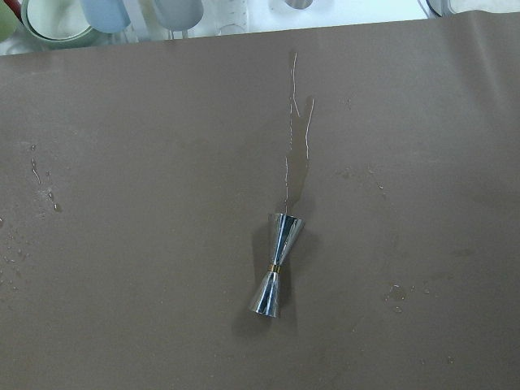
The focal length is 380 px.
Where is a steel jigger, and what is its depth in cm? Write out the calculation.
Pixel: (288, 227)
Opposite edges: (263, 314), (289, 216)
Span in pixels = √((289 - 263)² + (314 - 216)²) = 101 px
True span ≈ 11.9 cm
Depth = focal length × true span / span in pixels = 380 × 11.9 / 101 = 44.8 cm
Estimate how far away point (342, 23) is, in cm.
68.1
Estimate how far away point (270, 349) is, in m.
0.452
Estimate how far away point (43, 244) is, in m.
0.472
